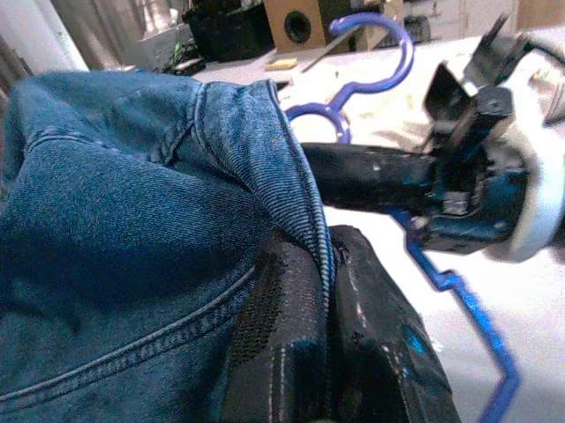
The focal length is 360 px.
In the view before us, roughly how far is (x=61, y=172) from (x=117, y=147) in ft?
0.09

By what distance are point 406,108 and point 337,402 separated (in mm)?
633

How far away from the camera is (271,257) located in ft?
0.24

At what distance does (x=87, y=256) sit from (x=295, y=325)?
0.09 metres

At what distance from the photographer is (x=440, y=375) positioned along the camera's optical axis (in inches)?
2.37

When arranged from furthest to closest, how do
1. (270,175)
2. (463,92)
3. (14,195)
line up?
(463,92), (14,195), (270,175)

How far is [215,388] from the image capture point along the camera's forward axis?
0.11m

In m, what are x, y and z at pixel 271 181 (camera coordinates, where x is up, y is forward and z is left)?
(0.007, 0.089, 0.002)

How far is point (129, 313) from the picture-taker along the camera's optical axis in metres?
0.13

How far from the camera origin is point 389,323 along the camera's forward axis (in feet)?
0.20

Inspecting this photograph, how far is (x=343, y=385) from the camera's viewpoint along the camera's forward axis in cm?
6.2

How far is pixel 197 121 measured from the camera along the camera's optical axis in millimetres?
124

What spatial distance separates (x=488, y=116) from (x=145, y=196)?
5.38 inches

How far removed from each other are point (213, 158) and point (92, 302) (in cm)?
7.3

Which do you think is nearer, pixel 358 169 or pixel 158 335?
pixel 158 335

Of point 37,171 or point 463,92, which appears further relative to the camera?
point 463,92

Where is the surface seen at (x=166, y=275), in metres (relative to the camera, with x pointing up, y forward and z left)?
(-0.021, 0.117, 0.037)

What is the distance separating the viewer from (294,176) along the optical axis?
0.280ft

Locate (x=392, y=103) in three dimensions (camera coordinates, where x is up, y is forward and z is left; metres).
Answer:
(0.191, 0.632, -0.200)

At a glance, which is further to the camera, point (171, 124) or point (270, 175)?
point (171, 124)

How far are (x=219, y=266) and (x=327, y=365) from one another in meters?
0.06

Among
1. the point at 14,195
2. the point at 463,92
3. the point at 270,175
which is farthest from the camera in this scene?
the point at 463,92

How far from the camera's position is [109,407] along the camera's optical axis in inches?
4.78
